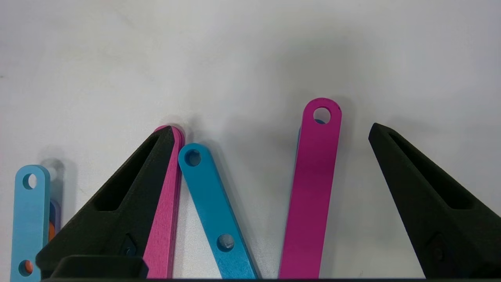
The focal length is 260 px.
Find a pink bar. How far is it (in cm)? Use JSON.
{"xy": [319, 135], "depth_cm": 13.2}
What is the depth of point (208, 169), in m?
0.144
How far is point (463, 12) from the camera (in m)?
0.141
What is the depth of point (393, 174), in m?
0.104
